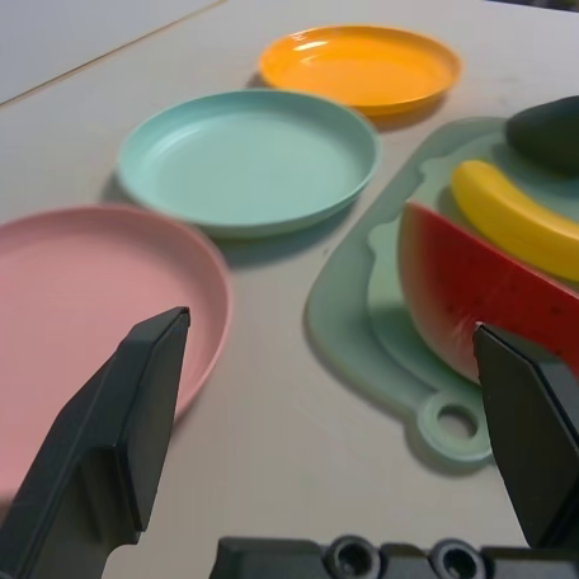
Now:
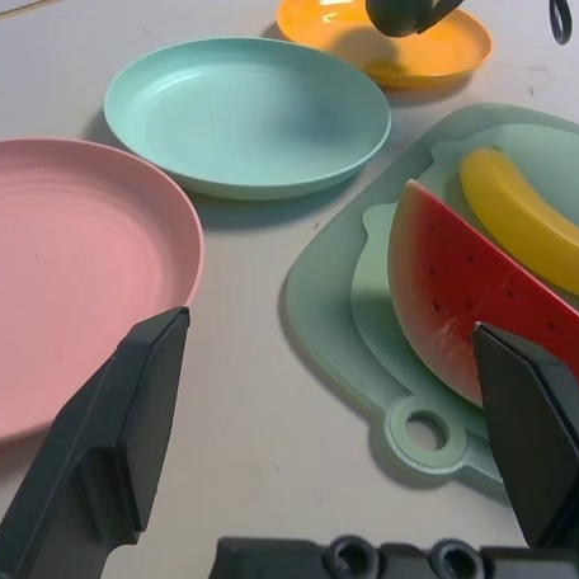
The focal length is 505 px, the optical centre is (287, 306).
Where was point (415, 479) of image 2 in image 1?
[452, 468]
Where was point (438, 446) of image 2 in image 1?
[470, 435]
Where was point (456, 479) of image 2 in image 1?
[490, 463]
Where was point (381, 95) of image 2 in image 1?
[366, 125]
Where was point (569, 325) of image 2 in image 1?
[570, 307]
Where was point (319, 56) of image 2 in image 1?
[302, 98]
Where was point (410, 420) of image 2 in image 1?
[441, 415]
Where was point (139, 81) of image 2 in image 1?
[144, 143]
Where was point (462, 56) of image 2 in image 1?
[436, 78]
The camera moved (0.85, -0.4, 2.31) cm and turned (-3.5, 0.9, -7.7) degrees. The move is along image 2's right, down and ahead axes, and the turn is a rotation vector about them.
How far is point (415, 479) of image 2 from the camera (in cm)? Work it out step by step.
Match in image 1: (452, 468)
Lens distortion: small
Without the rotation = (452, 468) rotated by (3.5, -0.9, 7.7) degrees = (420, 453)
Shift in y = 453 − 479 = -26 px
Pixels from centre = 453 − 306 = 147 px
Depth = (focal length × move down − pixels from centre × move ahead) ÷ shift = (505 × (-0.4) − 147 × 2.31) ÷ (-26) = (-202 − 339.57) ÷ (-26) = -541.57 ÷ (-26) = 20.8 cm
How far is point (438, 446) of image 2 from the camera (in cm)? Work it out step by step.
Match in image 1: (470, 435)
Lens distortion: small
Without the rotation = (470, 435) rotated by (3.5, -0.9, 7.7) degrees = (442, 424)
Shift in y = 424 − 446 = -22 px
Pixels from centre = 424 − 306 = 118 px
Depth = (focal length × move down − pixels from centre × move ahead) ÷ shift = (505 × (-0.4) − 118 × 2.31) ÷ (-22) = (-202 − 272.58) ÷ (-22) = -474.58 ÷ (-22) = 21.6 cm
